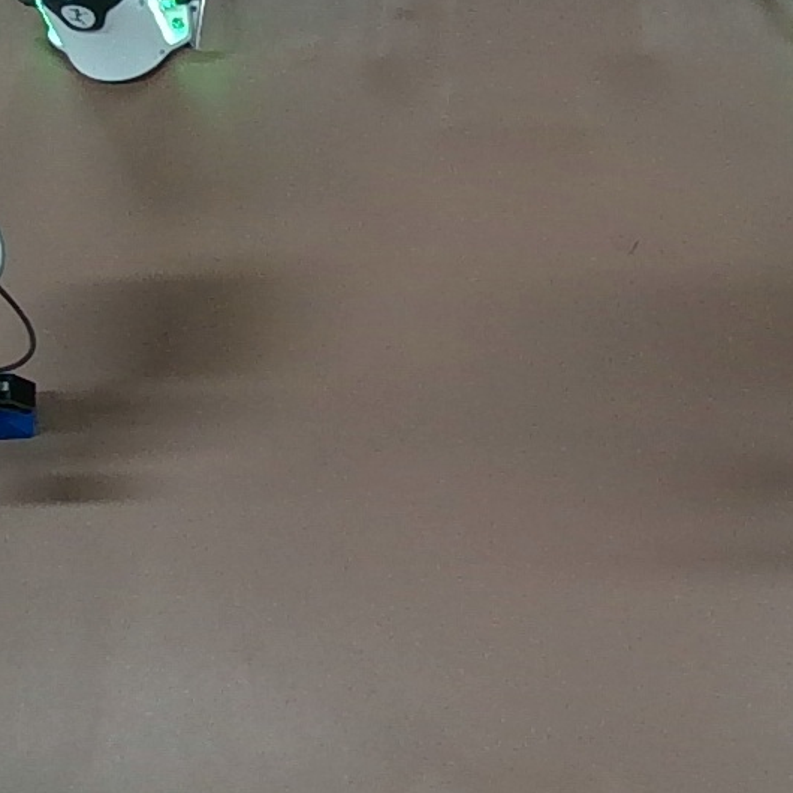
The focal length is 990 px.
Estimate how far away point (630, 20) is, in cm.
130.2
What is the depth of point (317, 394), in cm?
113.8
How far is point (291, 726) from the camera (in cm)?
101.3
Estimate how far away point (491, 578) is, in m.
1.059
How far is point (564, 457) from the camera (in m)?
1.102
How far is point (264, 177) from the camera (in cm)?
124.8
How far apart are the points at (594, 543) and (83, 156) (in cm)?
81.5
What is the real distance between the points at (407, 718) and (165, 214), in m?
0.678
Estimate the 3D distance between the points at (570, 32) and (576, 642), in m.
0.780
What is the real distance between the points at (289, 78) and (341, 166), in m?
0.157
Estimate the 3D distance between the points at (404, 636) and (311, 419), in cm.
26.9
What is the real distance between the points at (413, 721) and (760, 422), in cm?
49.7
